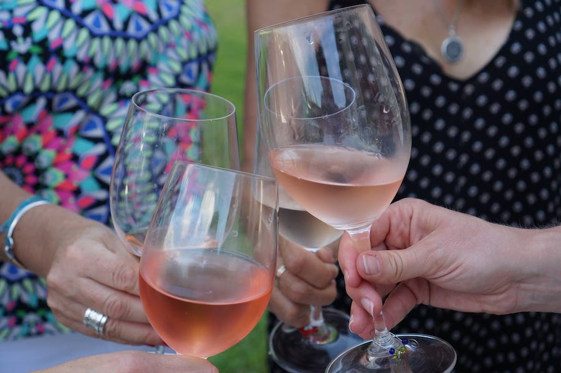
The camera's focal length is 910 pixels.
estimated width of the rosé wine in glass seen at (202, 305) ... 2.9 inches
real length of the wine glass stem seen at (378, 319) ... 3.3 inches
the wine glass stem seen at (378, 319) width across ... 0.3 inches
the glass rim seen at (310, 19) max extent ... 2.8 inches
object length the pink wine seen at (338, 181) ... 3.0 inches
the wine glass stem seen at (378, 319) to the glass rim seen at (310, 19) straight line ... 7.9 inches
